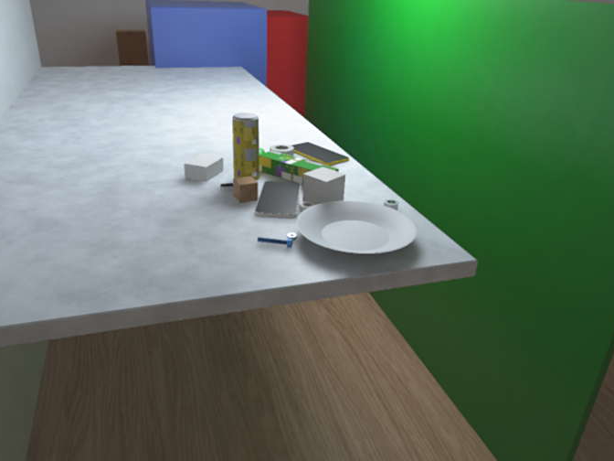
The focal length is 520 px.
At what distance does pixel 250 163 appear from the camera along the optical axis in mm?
1026

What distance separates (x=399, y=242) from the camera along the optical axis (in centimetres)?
80.8

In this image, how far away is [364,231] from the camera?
0.86 meters

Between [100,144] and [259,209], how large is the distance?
557 millimetres

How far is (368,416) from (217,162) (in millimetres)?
866

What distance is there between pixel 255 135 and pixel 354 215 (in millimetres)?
263

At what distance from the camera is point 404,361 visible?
1.70 metres

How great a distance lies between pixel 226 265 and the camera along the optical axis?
75.2cm

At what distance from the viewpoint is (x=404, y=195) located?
66.74 inches

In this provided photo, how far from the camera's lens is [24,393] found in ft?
4.45

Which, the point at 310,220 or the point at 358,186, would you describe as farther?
the point at 358,186

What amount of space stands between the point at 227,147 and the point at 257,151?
25.1 cm

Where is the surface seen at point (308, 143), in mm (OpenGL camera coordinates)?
(3, 218, -1286)

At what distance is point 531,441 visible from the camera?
1.23 m

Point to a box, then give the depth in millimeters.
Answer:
(204, 167), 1034 millimeters

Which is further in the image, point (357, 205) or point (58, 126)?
point (58, 126)

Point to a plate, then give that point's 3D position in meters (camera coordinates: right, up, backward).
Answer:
(356, 227), at (0.084, 0.006, -0.875)

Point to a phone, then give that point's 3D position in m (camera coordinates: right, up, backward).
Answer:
(278, 199), at (-0.053, 0.057, -0.957)

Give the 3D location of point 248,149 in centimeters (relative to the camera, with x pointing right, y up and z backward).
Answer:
(-11.6, 15.9, -101.1)

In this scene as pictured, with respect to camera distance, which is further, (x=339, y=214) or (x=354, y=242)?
(x=339, y=214)
